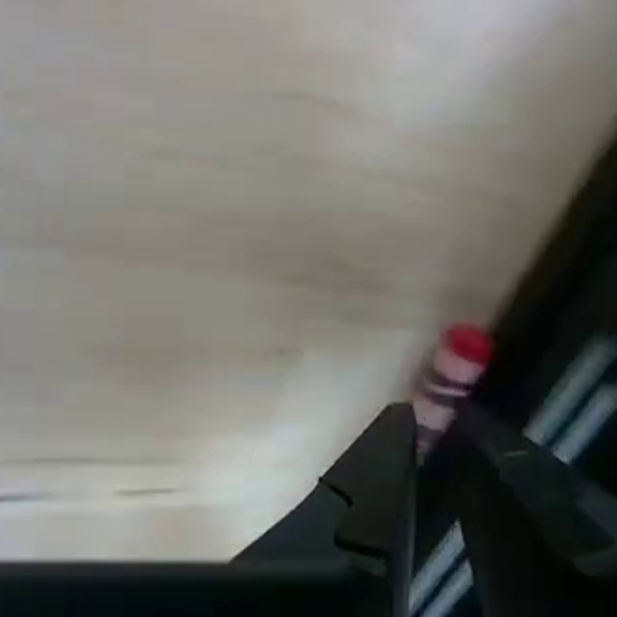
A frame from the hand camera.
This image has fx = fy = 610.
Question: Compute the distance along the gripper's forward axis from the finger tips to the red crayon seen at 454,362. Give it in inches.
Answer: 0.4 inches

